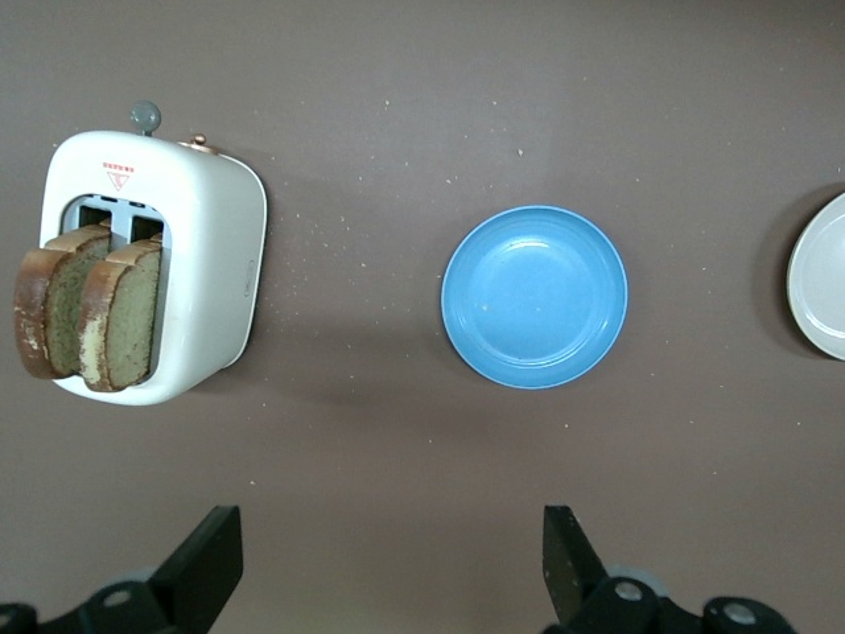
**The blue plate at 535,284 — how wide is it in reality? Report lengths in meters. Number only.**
0.199

